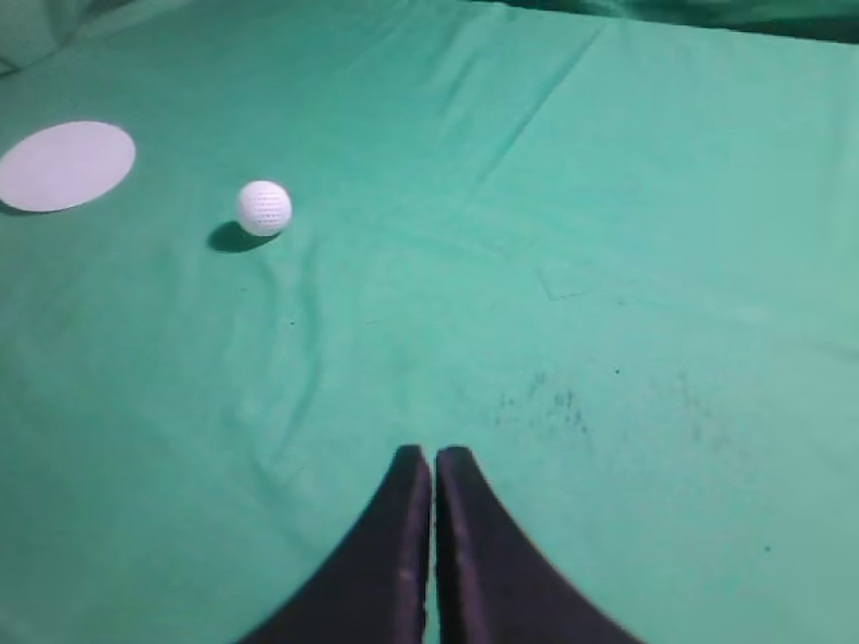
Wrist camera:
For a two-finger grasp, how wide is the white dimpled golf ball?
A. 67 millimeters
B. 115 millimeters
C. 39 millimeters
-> C
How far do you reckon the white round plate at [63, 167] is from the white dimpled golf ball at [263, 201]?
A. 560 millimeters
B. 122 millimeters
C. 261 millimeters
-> C
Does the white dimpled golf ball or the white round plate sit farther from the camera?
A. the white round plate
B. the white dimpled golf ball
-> A
